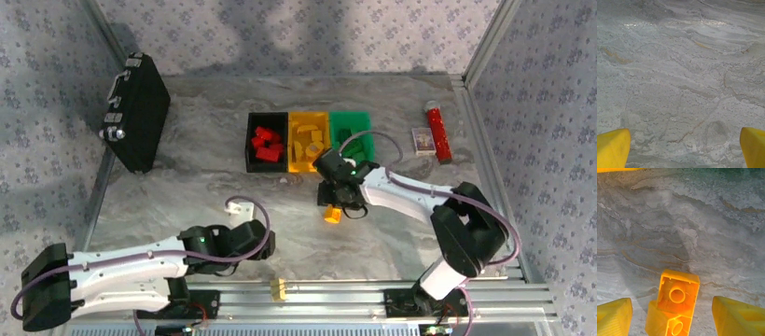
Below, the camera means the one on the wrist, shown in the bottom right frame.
[request] Range to the yellow-orange lego at <677, 294>?
[reply] ~11.5 cm
[request] Range to the point at <728, 211>?
[reply] ~12.2 cm
[request] Range to the point at <670, 173>?
[reply] ~12.1 cm
[request] Range to the point at <612, 225>?
[reply] ~12.9 cm
[request] Range to the point at <703, 214>?
[reply] ~12.4 cm
[request] Range to the point at <692, 221>?
[reply] ~12.5 cm
